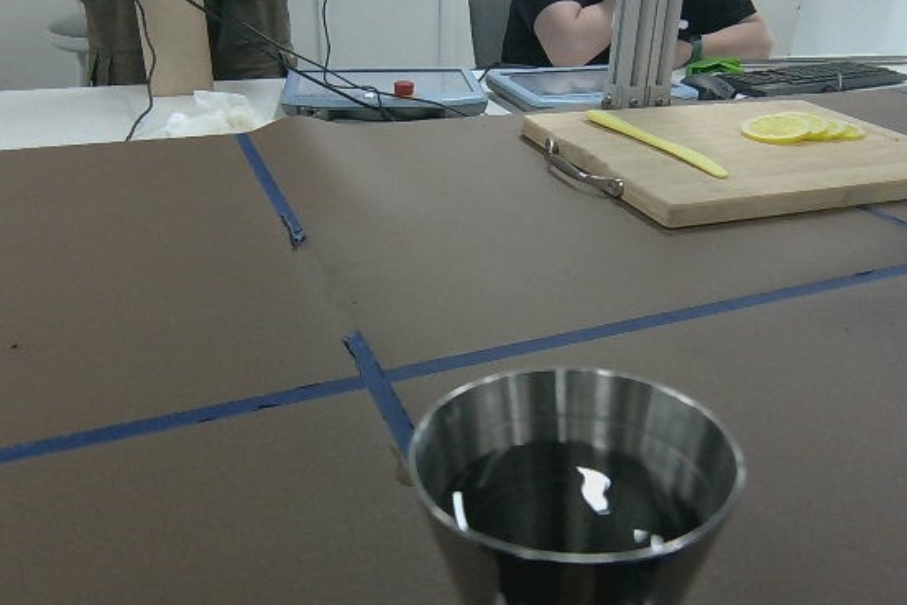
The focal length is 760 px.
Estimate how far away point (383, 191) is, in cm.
55.0
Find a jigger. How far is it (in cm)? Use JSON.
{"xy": [579, 492], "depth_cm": 20.1}
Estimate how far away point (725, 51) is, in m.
1.612
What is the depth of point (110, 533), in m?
0.252
